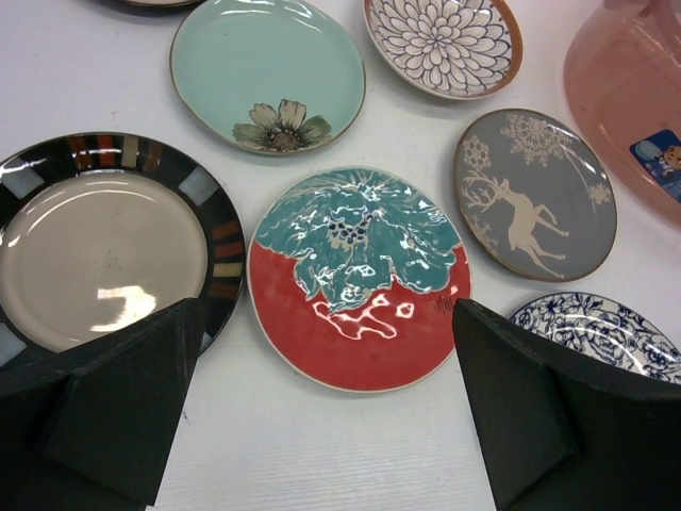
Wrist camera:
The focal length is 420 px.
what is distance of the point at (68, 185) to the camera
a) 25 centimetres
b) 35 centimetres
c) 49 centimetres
b)
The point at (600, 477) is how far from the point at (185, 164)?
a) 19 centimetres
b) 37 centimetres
b)
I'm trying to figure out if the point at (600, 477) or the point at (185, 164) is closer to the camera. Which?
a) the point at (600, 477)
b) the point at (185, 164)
a)
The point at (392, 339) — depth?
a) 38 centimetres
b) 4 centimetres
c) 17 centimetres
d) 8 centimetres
a)
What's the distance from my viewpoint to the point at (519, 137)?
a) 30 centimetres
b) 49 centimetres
b)
